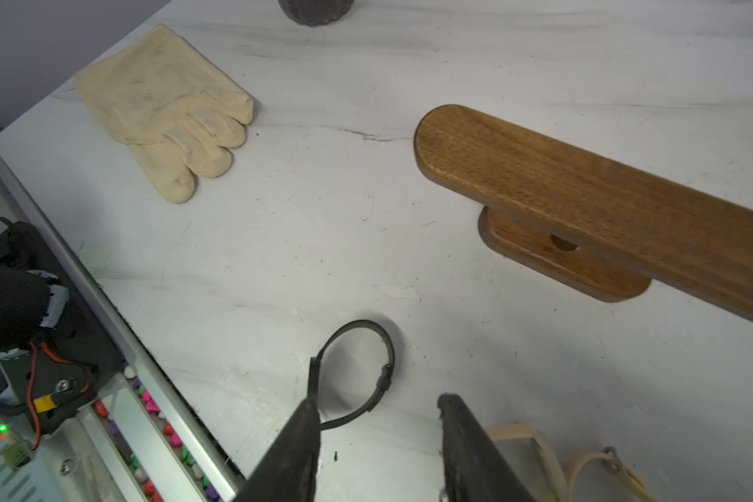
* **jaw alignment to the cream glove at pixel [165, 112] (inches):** left by 9.4 / up by 2.4
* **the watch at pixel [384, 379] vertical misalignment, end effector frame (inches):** down by 3.7
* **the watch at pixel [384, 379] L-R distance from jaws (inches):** right by 0.1
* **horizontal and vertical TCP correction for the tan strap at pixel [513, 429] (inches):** right by 3.4 / down by 3.9
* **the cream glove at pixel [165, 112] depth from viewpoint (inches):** 13.1
